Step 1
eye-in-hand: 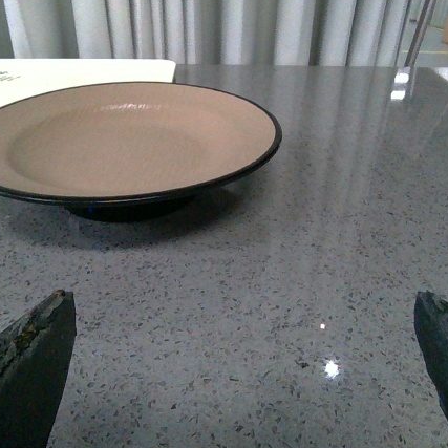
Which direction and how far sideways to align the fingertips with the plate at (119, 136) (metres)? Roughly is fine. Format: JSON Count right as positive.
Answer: {"right_m": -0.08}
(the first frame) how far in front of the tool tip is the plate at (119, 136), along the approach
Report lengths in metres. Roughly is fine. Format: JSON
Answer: {"estimate_m": 0.26}
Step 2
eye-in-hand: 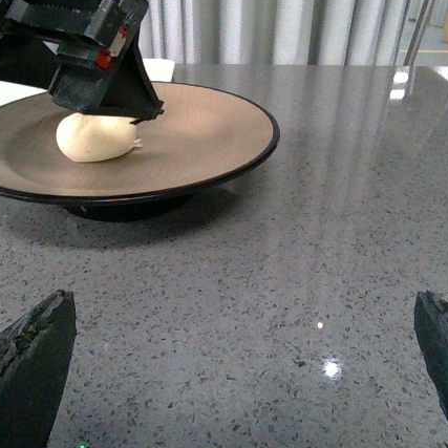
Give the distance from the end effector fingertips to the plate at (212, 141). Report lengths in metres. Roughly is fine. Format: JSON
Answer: {"estimate_m": 0.24}
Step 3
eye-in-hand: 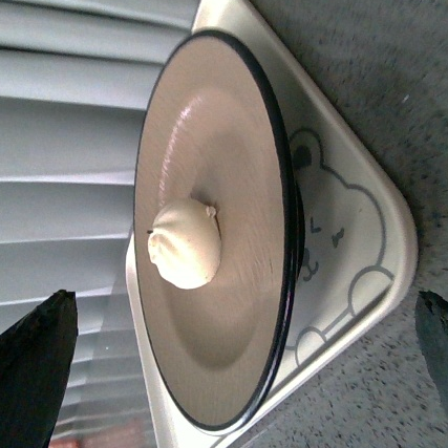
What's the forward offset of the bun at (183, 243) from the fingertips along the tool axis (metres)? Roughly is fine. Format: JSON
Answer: {"estimate_m": 0.12}
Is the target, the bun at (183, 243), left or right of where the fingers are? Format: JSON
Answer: {"estimate": "left"}
